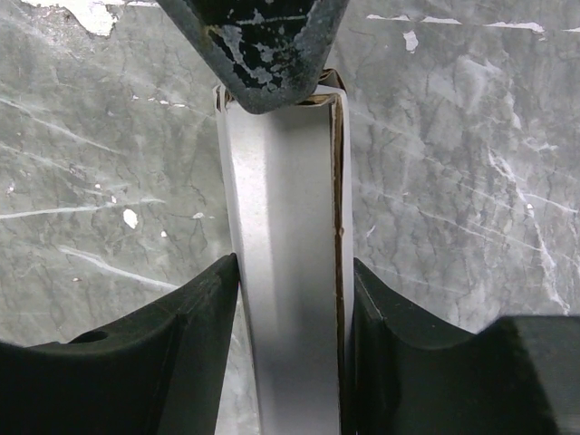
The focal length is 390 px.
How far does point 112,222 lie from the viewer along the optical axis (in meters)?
0.17

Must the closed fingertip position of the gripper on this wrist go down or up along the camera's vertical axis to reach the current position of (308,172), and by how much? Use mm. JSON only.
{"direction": "up", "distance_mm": 30}

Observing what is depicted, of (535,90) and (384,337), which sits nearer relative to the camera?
(384,337)

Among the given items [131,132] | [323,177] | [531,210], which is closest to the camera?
[323,177]

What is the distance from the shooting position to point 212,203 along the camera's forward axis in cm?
17.6

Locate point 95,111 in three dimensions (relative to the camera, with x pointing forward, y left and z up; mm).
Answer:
(158, 77, 42)

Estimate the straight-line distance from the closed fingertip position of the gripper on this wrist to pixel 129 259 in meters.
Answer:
0.08

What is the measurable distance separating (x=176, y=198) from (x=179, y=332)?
0.10 meters

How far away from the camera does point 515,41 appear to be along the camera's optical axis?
0.17 metres

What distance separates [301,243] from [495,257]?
0.467 ft

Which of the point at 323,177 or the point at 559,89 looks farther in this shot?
the point at 559,89

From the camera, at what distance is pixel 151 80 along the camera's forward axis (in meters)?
0.16

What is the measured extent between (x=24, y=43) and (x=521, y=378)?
0.18 m

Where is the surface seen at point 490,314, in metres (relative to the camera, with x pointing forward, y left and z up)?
(0.216, -0.113, -0.055)

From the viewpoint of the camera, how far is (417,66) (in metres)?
0.17

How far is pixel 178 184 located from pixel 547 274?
0.662 ft

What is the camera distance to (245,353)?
203 millimetres

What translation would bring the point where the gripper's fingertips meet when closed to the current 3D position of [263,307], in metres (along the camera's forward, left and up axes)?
(-0.032, 0.008, -0.009)

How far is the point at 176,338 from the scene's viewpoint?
79 millimetres

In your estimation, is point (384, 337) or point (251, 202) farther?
point (251, 202)

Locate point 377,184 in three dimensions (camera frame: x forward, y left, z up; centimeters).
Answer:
(18.3, -4.1, 1.5)

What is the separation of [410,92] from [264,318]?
0.12 metres

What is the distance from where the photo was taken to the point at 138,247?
0.18 metres

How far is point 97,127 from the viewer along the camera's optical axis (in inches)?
6.29

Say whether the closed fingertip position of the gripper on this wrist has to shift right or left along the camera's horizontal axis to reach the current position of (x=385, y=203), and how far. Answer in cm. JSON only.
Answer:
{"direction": "right", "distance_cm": 4.6}

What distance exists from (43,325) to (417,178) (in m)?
0.19

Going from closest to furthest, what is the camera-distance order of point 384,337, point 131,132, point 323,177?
point 384,337
point 323,177
point 131,132
